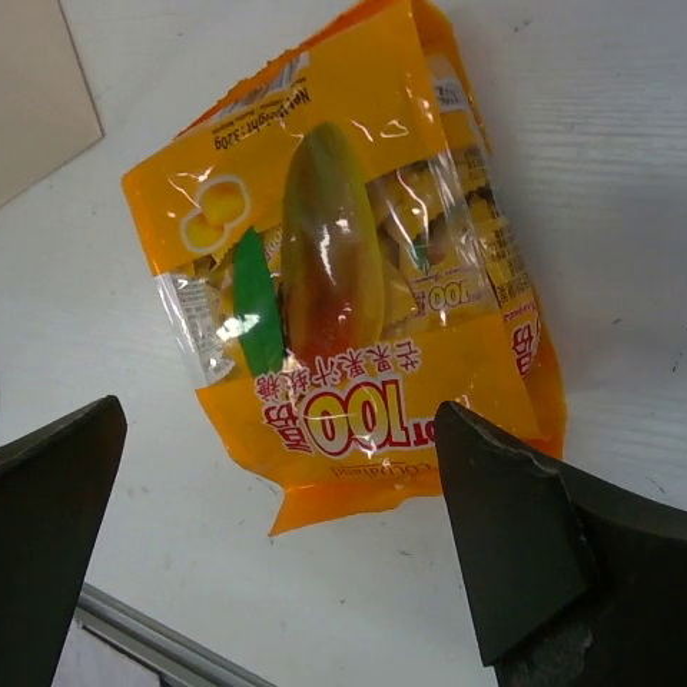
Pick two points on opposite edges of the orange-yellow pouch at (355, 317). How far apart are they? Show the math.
Physical span ≈ 16.6 cm
Edge pixels: (271, 61), (414, 495)
Span in the image = √((414 - 271)² + (495 - 61)²) = 457 px
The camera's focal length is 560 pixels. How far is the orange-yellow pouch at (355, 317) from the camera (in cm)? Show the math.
Depth = focal length · physical span / span in the image = 560 · 16.6 / 457 = 20.3 cm
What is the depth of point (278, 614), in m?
0.336
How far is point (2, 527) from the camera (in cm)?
9.1
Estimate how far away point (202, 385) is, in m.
0.232
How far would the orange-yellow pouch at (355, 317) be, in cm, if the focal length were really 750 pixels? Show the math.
Depth = focal length · physical span / span in the image = 750 · 16.6 / 457 = 27.2 cm
